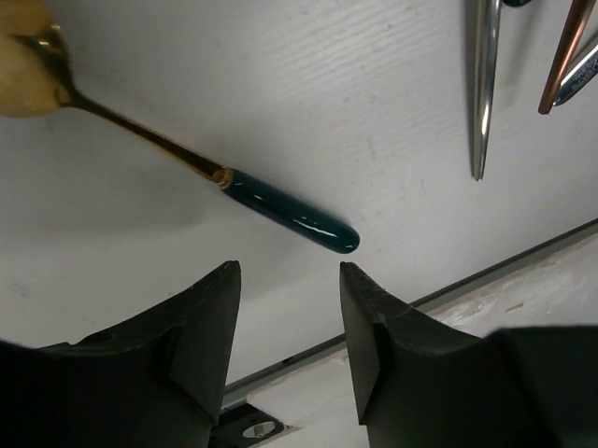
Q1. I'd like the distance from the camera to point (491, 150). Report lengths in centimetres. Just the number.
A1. 18.1

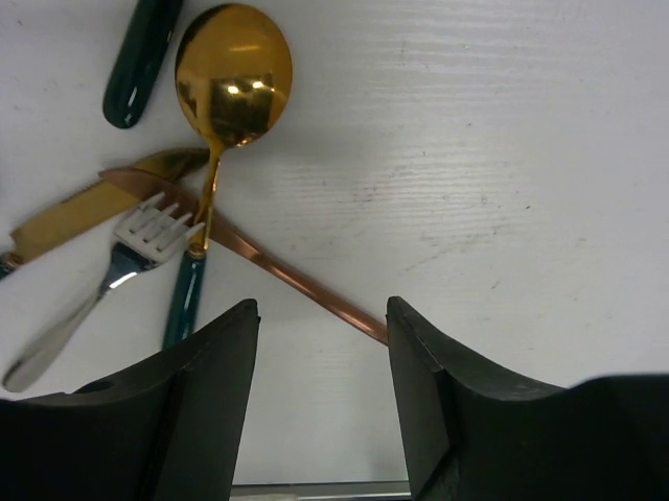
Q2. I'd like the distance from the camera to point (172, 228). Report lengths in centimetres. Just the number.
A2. 18.4

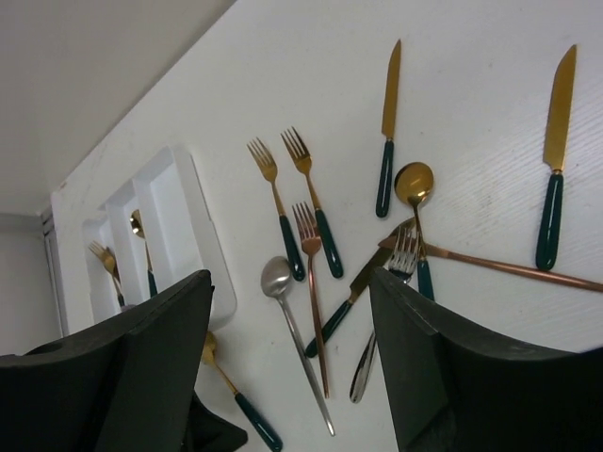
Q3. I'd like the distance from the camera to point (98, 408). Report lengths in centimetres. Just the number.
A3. 6.8

